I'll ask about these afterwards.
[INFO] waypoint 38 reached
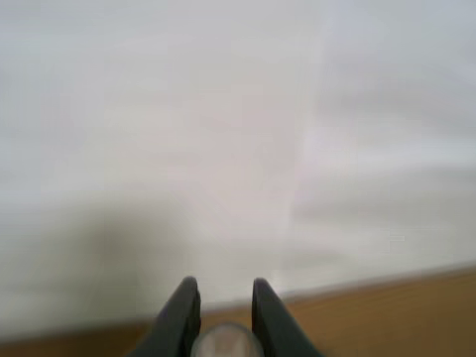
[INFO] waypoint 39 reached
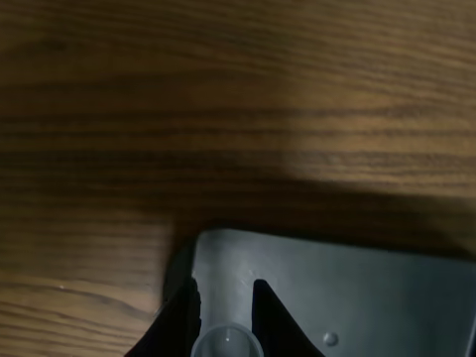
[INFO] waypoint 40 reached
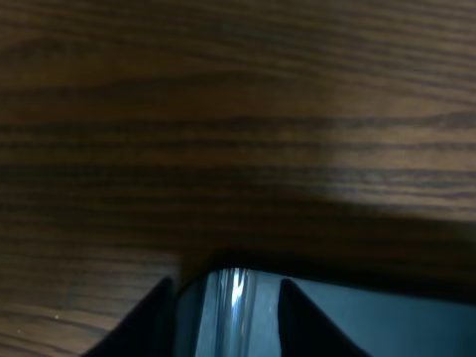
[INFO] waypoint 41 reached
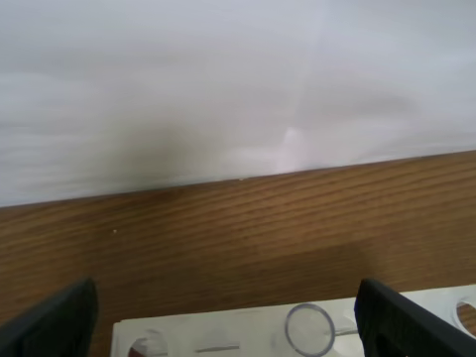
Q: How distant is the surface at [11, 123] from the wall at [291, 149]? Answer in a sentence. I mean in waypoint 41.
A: The actual distance between the wall at [291, 149] and the surface at [11, 123] is close to 0.213 m.
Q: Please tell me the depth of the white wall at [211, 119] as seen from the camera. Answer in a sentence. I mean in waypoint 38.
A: Judging by eye, the white wall at [211, 119] is 0.277 m from the camera.
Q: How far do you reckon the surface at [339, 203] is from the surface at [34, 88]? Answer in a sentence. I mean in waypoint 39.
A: The estimated distance from the surface at [34, 88] to the surface at [339, 203] is 0.167 m.
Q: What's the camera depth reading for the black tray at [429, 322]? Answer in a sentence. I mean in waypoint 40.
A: From the lens, the black tray at [429, 322] is about 0.151 m away.
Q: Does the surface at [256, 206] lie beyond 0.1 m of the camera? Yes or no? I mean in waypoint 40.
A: yes
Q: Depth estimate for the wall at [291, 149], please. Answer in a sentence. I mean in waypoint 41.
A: The wall at [291, 149] sits 0.285 m from the camera.
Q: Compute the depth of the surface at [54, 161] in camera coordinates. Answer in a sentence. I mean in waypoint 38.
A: The surface at [54, 161] has a depth from the camera of 0.265 m.
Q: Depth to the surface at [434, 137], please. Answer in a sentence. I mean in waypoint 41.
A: The surface at [434, 137] is at a depth of 0.317 m.
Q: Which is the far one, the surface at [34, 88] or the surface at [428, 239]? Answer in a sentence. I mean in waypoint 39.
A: Between the surface at [34, 88] and the surface at [428, 239], the greater distance from the camera belongs to the surface at [428, 239].
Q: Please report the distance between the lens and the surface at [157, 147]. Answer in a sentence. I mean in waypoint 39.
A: The range from the camera to the surface at [157, 147] is 0.163 m.
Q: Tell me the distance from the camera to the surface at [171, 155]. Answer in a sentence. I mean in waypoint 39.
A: The distance between the lens and the surface at [171, 155] is 0.164 m.
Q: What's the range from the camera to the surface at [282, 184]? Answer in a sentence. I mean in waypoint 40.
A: The surface at [282, 184] appears at a camera distance of 0.144 m.
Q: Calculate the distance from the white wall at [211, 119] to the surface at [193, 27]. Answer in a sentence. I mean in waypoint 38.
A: A straight line from the white wall at [211, 119] to the surface at [193, 27] would be 0.075 m long.
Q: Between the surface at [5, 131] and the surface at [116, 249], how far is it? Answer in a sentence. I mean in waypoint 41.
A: Going straight from the surface at [116, 249] to the surface at [5, 131] covers 0.117 m.
